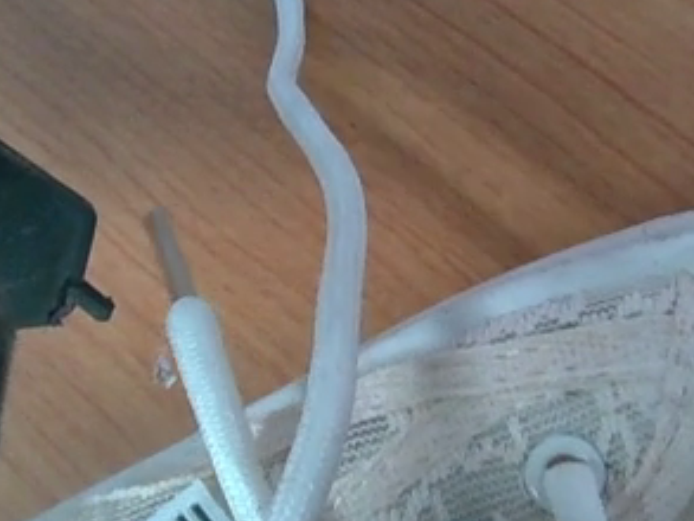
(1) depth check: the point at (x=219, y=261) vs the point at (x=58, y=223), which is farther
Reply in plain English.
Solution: Of the pair the point at (x=219, y=261) and the point at (x=58, y=223), the one farther out is the point at (x=219, y=261).
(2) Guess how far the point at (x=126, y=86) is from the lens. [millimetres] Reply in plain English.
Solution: The point at (x=126, y=86) has a depth from the camera of 193 millimetres.
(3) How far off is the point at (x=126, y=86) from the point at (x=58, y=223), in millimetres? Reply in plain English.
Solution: Measured point to point, the point at (x=58, y=223) and the point at (x=126, y=86) are 81 millimetres apart.
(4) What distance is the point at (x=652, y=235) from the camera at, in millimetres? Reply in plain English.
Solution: The range from the camera to the point at (x=652, y=235) is 110 millimetres.
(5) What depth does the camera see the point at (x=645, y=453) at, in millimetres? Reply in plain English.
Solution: The depth of the point at (x=645, y=453) is 97 millimetres.
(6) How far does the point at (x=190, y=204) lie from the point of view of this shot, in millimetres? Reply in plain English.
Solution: Relative to the camera, the point at (x=190, y=204) sits at a depth of 182 millimetres.
